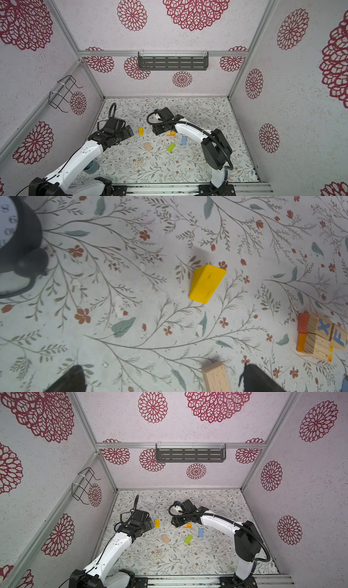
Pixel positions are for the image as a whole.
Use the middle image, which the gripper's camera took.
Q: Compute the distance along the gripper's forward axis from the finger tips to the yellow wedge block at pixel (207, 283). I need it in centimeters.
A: 14.4 cm
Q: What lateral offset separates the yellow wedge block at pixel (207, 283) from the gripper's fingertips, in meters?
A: 0.057 m to the right
